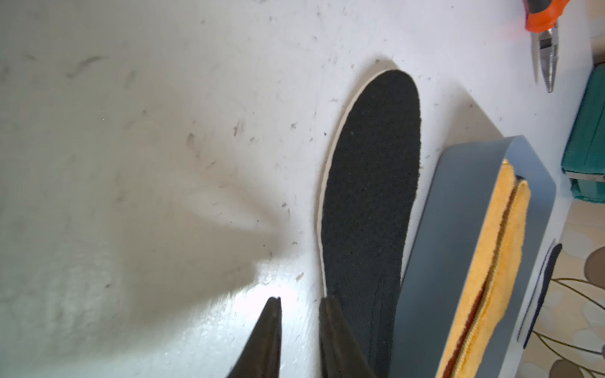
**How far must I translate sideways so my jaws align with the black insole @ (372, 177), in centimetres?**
About 4.5 centimetres right, I think.

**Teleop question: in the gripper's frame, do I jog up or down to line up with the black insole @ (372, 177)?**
Go up.

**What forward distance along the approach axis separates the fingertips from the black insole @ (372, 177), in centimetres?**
That'd be 5.8 centimetres.

